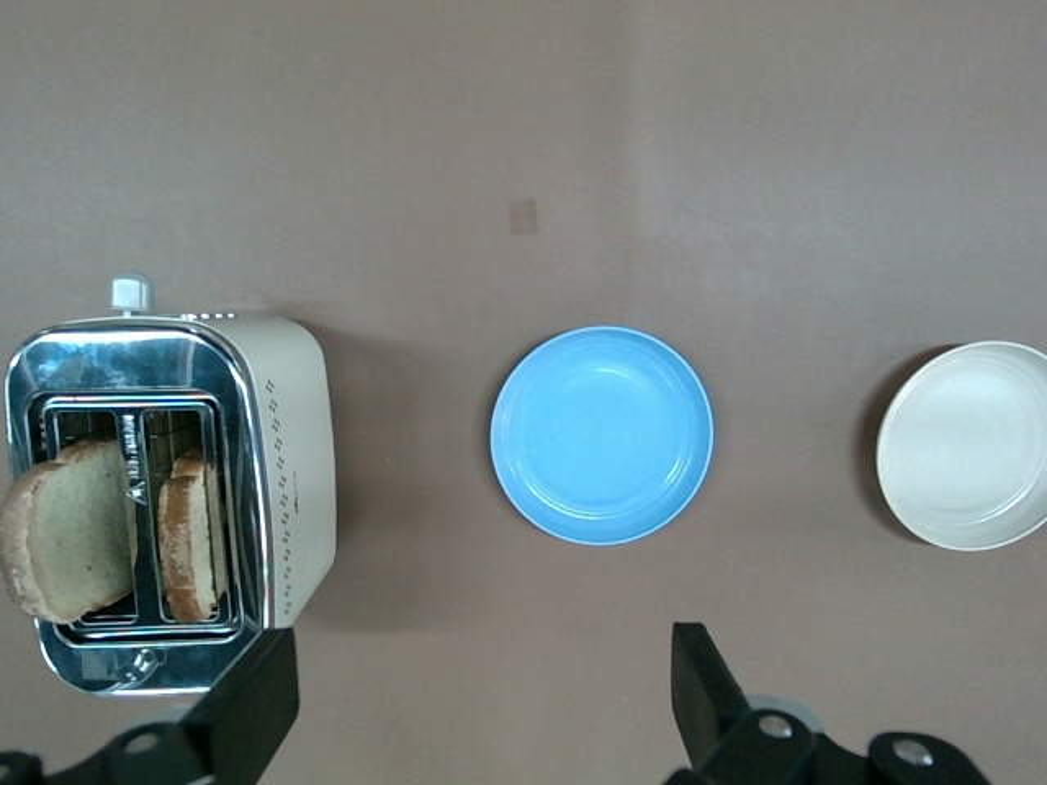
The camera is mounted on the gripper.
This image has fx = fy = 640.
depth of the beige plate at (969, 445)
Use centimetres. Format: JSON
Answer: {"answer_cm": 57.9}
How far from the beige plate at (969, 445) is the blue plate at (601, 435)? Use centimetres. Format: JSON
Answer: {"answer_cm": 34.1}
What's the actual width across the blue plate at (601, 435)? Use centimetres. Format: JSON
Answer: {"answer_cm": 19.8}
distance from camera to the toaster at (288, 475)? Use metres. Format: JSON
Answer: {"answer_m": 0.444}
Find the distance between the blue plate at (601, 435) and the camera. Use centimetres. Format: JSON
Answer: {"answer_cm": 57.6}
